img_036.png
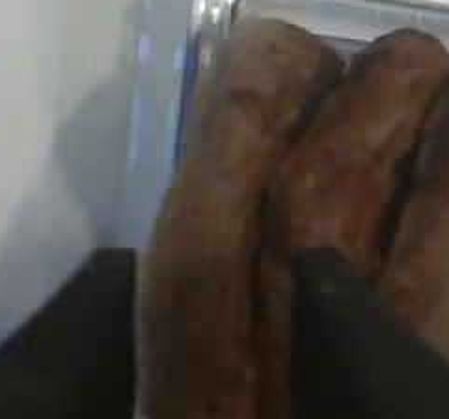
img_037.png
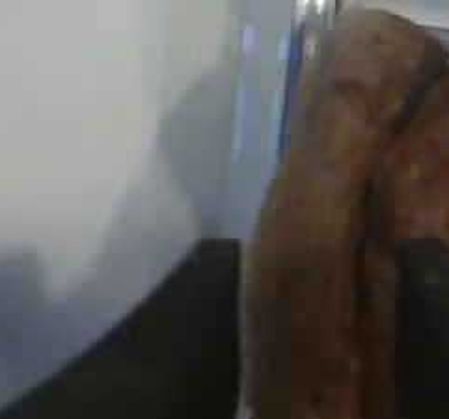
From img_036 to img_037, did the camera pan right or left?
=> left
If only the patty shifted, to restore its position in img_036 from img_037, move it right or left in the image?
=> left
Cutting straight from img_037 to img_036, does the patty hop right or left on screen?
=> left
